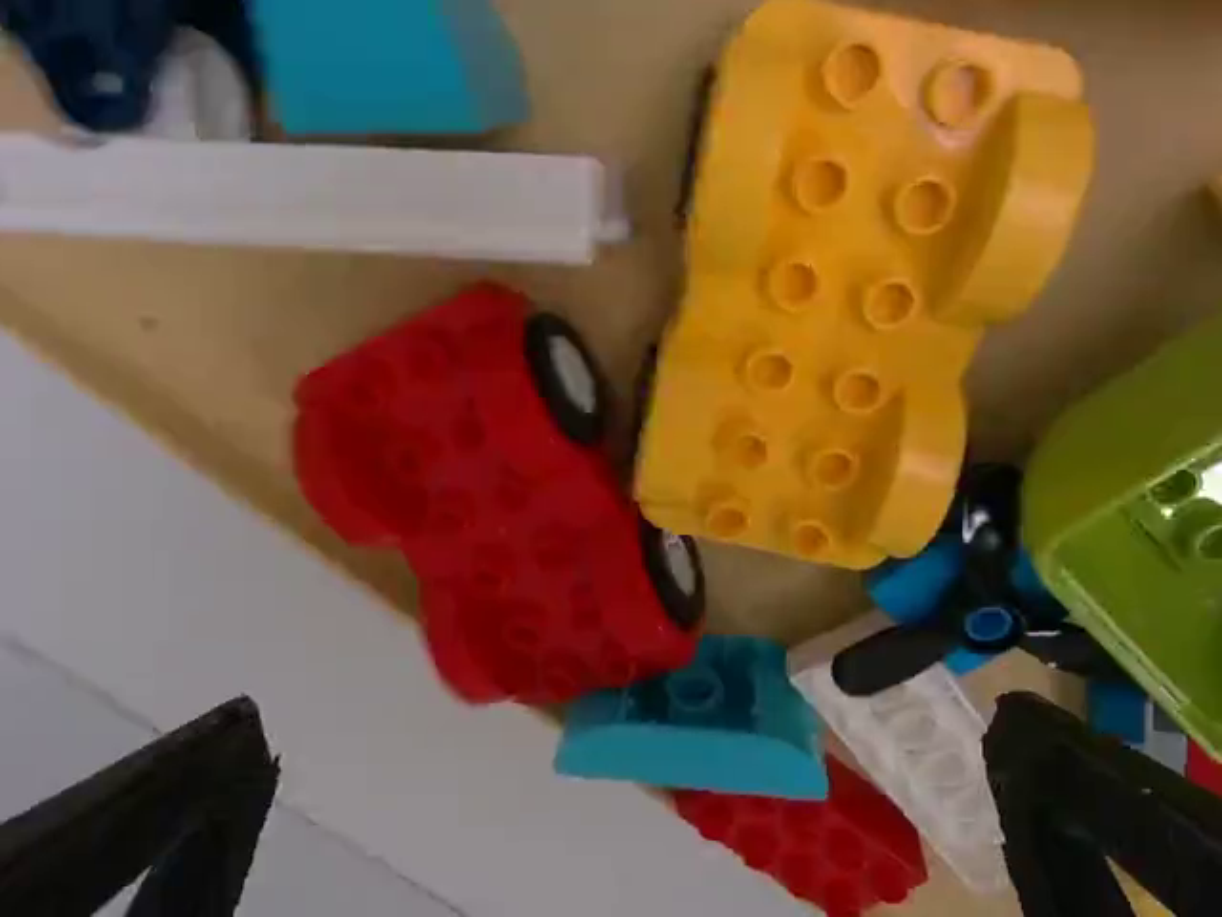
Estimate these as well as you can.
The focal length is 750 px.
**Question:** will need to grip the blue block at (722, 725), how wide is it
**Answer:** Close to 35 millimeters.

**Question:** Distance of the studded yellow block at (892, 167) from the lens?
**Answer:** The depth is 111 millimeters.

**Question:** How long is the blue block at (722, 725) at its longest point?
**Answer:** Looks like 56 millimeters.

**Question:** Which one is closer to the lens, the blue block at (722, 725) or the white block at (281, 195), in this image?
**Answer:** Should be the white block.

